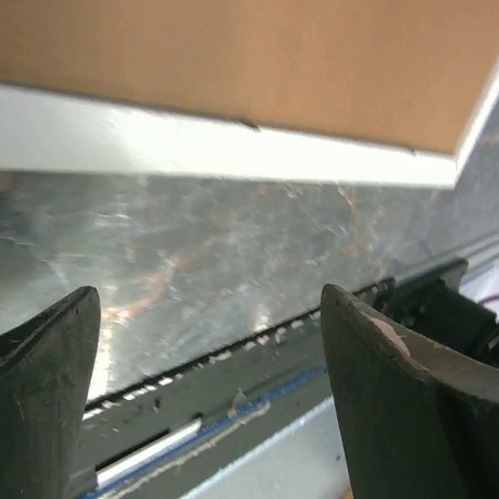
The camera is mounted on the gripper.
(1) Does the end effector need a leftward or rightward shift to align with the thin brown backing board seen at [354, 58]?
A: left
B: right
Solution: B
(2) Looking down the gripper's axis, how far ahead of the tips is the thin brown backing board seen at [354, 58]?
A: 11.7 cm
B: 7.6 cm
Solution: A
